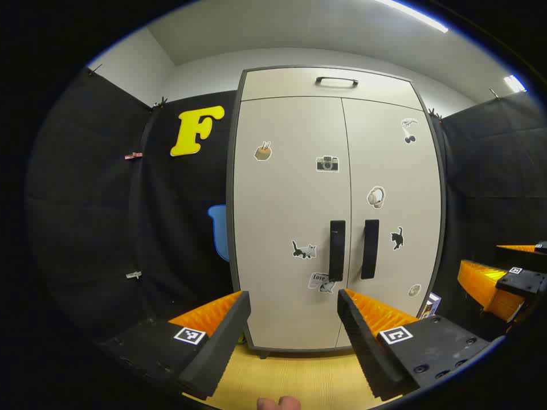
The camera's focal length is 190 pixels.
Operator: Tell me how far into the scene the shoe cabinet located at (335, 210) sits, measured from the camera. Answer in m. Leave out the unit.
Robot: 0.369
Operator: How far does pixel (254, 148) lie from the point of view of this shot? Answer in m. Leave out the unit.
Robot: 0.395
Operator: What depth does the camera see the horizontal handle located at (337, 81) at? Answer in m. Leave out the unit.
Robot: 0.369
